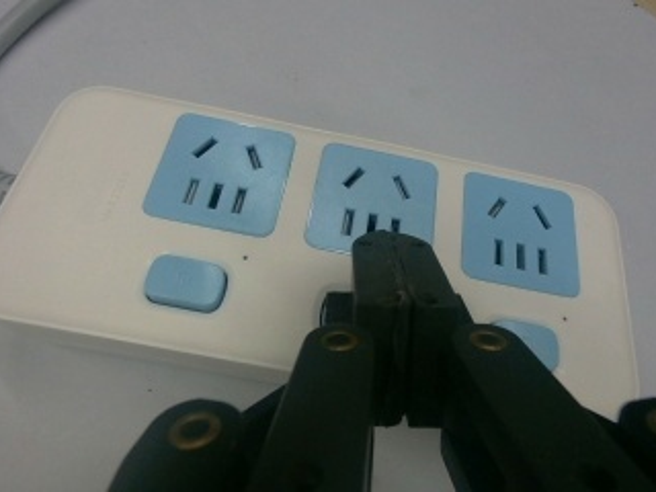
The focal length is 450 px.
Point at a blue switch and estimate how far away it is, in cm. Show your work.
Pixel: (187, 281)
Edge pixels: (148, 276), (225, 290)
Span in pixels = sqrt((225 - 148)^2 + (290 - 276)^2) = 78 px
Actual span: about 1.8 cm
Distance = focal length * actual span / span in pixels = 450 * 1.8 / 78 = 10.4 cm
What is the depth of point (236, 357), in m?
0.102
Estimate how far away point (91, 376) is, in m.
0.122
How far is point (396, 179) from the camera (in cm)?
12.7
